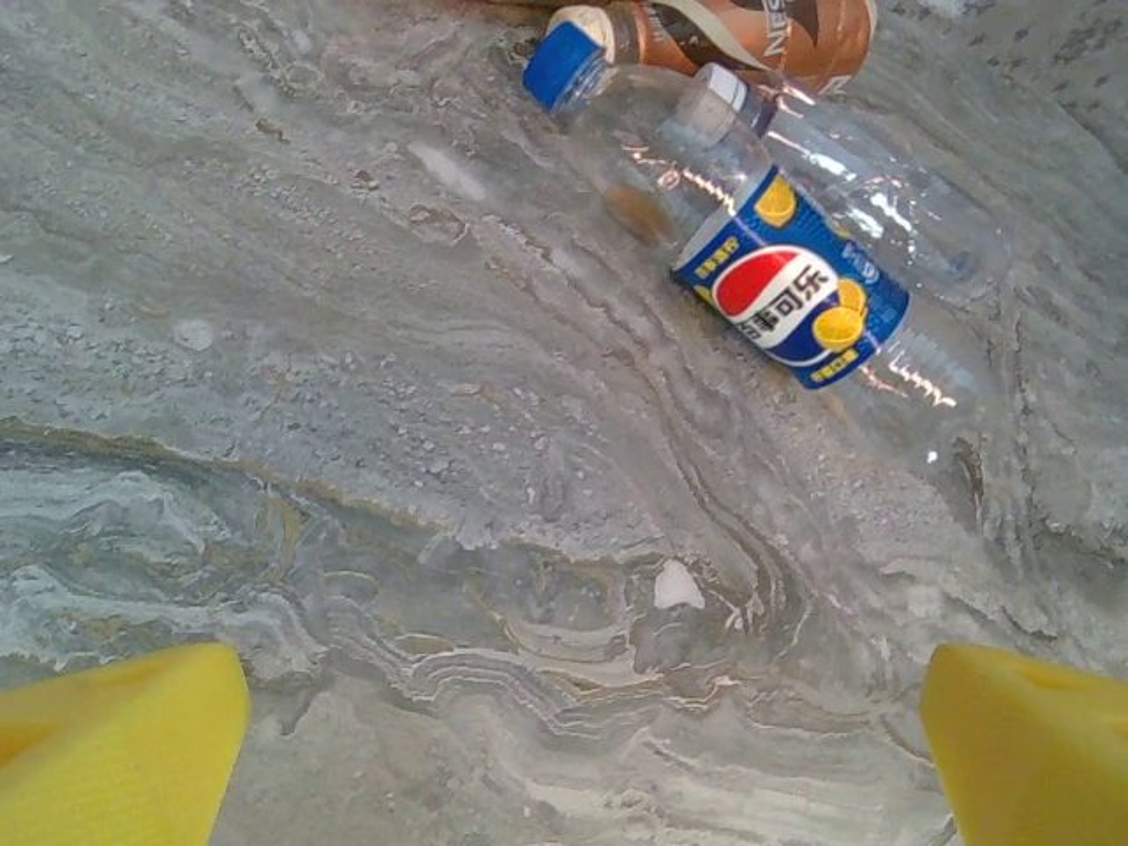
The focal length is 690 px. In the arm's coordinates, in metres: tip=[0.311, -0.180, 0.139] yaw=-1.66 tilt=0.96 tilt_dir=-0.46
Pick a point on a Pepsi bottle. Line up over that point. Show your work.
Pepsi bottle: at (795, 300)
Where the gripper would land: (379, 708)
Error right in the image ≈ 0.125 m
Error up in the image ≈ 0.143 m
Image right, in the arm's axes = (cos(yaw), sin(yaw)) = (cos(-1.66), sin(-1.66)) = (-0.089, -0.996)
Image up, in the arm's axes = (-sin(yaw), cos(yaw)) = (0.996, -0.089)
Move = error right × image right + error up × image up = 0.125 × (-0.089, -0.996) + 0.143 × (0.996, -0.089) = (0.131, -0.137) m
Target = tip + move = (0.311, -0.180) + (0.131, -0.137) = (0.442, -0.317) m
Length of the move = √(0.131² + (-0.137)²) = 0.190 m
Lined up already (within 0.02 m)? 0.190 ≥ 0.02, so no
